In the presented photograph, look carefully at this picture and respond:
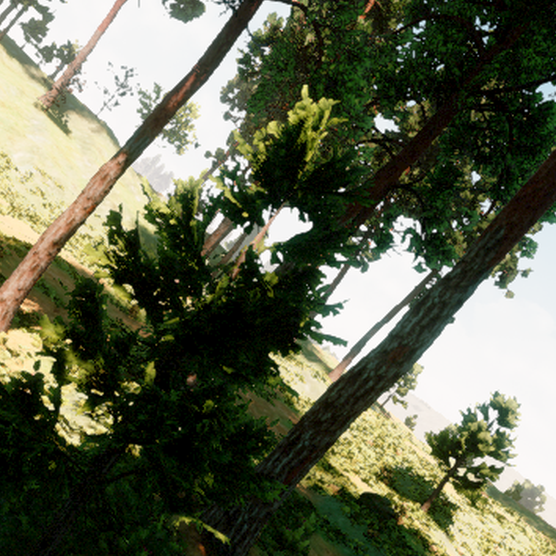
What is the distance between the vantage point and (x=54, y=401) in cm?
564

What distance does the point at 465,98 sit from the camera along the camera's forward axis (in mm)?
16773

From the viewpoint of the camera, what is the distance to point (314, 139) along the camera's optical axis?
4955mm

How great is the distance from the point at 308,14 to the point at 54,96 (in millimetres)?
44532

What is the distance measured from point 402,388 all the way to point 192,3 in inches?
1772

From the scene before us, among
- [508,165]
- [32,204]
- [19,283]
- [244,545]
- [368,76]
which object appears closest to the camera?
[244,545]

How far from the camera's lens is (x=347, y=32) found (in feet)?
40.2

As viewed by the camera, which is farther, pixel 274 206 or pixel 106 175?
pixel 106 175

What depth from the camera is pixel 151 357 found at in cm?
504

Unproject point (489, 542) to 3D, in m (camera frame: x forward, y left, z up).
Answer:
(25.37, -9.91, -12.78)

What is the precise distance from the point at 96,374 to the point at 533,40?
680 inches

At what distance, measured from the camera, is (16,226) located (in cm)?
2404

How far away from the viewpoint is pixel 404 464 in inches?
1096

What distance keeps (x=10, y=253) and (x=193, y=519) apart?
16237 millimetres

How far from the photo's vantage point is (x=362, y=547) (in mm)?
14657

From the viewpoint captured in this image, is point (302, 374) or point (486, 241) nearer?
point (486, 241)

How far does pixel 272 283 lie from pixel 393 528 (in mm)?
15200

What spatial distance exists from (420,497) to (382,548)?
10337 mm

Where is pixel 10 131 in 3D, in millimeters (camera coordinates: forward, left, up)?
(36570, 20721, 11278)

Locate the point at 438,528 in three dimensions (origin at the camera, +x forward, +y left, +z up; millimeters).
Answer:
(22136, -6641, -10683)

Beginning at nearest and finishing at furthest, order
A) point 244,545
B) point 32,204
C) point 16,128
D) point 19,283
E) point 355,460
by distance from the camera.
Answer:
point 244,545
point 19,283
point 355,460
point 32,204
point 16,128

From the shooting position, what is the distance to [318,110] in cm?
509

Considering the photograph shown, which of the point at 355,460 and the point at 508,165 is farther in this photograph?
the point at 355,460
